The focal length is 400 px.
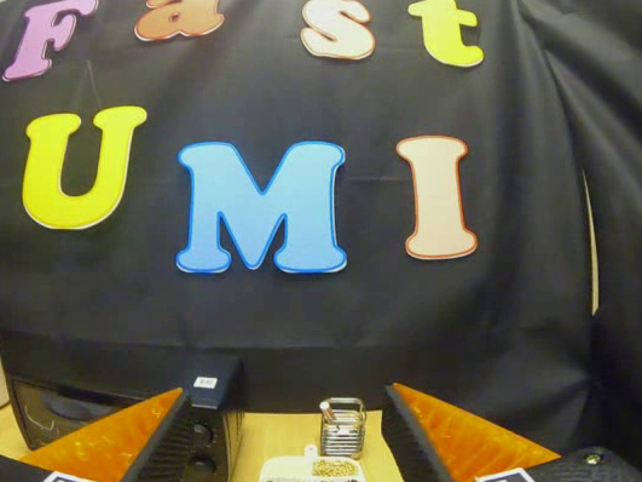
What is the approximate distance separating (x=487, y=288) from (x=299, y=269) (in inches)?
17.03

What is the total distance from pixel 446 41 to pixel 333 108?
1.420 feet

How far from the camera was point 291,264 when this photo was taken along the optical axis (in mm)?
759

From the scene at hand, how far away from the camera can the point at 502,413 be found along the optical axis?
0.779 meters

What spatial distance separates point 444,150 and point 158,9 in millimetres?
833

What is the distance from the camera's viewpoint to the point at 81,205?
70.8cm

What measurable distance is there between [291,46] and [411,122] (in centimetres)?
34.9

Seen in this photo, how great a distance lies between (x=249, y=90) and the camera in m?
0.785

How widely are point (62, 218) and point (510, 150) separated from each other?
41.99 inches

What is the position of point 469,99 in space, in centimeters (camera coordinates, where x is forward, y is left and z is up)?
(86.5, -38.0, 39.4)

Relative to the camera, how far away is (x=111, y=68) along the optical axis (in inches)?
29.31

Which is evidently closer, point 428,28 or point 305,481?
point 305,481

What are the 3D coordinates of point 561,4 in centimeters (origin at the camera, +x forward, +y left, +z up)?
(80.4, -77.2, 81.0)

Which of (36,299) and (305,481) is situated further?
(36,299)

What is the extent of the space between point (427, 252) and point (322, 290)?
0.242 meters

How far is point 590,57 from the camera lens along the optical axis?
2.489 ft

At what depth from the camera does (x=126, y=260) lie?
2.372 feet

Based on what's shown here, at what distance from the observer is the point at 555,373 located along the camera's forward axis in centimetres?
79.6

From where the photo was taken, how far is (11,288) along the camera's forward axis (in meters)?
0.678

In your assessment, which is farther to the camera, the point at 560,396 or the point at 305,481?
the point at 560,396

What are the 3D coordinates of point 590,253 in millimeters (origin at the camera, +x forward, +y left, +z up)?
(830, -702, -41)
